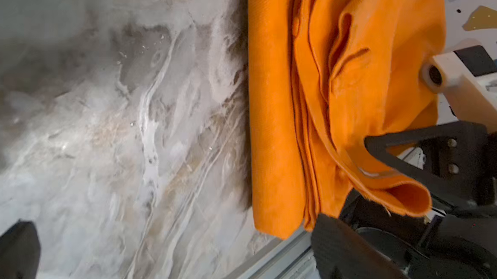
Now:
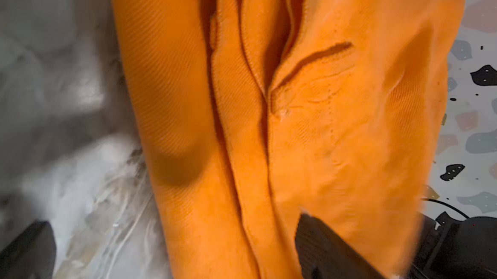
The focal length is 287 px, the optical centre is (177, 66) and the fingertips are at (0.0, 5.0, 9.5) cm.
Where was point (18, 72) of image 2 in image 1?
[188, 33]
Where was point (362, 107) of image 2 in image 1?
[374, 88]
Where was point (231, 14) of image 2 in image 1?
[305, 17]
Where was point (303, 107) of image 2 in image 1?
[345, 89]
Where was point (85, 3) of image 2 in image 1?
[219, 2]
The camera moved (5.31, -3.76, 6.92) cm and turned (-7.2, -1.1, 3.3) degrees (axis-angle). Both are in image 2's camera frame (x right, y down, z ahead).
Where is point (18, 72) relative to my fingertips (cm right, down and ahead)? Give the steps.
Same point in image 1: (188, 33)
Lens distortion: small
With the camera's turn undone = (188, 33) rotated by (7.2, 1.1, -3.3) degrees = (191, -5)
Parallax in x = 191 − 18 = 173 px
Pixels from centre = 191 − 177 = 14 px
Depth = (focal length × move right − pixels from centre × move ahead) / parallax = (287 × 5.31 − 14 × 6.92) / 173 = (1523.97 − 96.88) / 173 = 1427.09 / 173 = 8.2 cm
Right of the camera = (x − centre x) × depth / focal length = (18 − 177) × 8.2 / 287 = -4.5 cm
Down from the camera = (y − centre y) × depth / focal length = (72 − 66) × 8.2 / 287 = 0.2 cm
From the fingertips = (right, down, depth) − fingertips = (-4.5, 0.2, 8.2) − (0.0, 5.0, 9.5) = (-4.5, -4.8, -1.3) cm
Between the fingers? no
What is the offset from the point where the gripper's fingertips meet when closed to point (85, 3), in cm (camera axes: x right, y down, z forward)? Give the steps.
Same point in image 1: (219, 2)
Lens distortion: small
With the camera's turn undone = (219, 2) rotated by (7.2, 1.1, -3.3) degrees = (221, -40)
Parallax in x = 221 − 85 = 136 px
Pixels from centre = 221 − 177 = 44 px
Depth = (focal length × move right − pixels from centre × move ahead) / parallax = (287 × 5.31 − 44 × 6.92) / 136 = (1523.97 − 304.48) / 136 = 1219.49 / 136 = 9.0 cm
Right of the camera ≈ -2.9 cm
Down from the camera ≈ -1.8 cm
From the fingertips = (right, down, depth) − fingertips = (-2.9, -1.8, 9.0) − (0.0, 5.0, 9.5) = (-2.9, -6.8, -0.5) cm
Between the fingers? no
